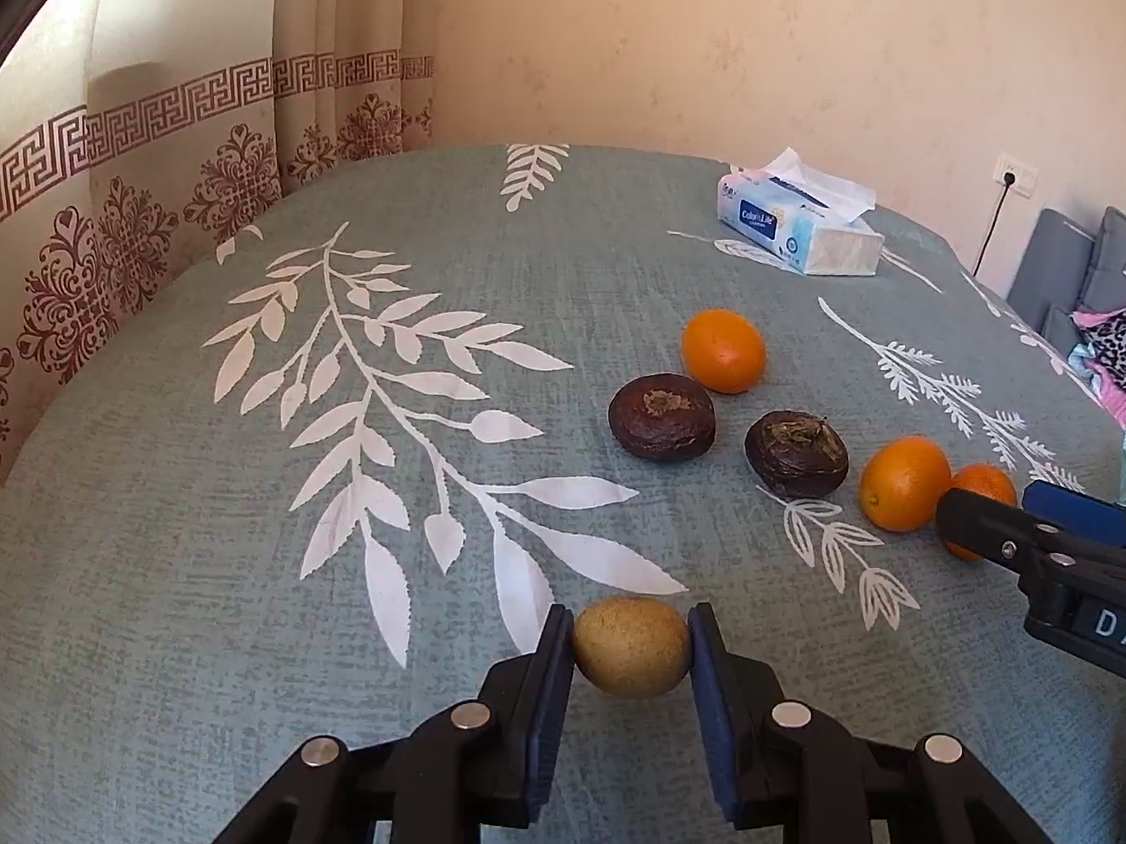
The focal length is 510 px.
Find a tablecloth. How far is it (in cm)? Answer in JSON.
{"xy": [222, 687], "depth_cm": 10.7}
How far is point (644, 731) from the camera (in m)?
0.125
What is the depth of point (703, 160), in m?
0.476
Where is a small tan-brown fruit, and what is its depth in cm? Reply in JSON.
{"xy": [631, 647], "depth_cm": 10.6}
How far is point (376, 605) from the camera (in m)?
0.139
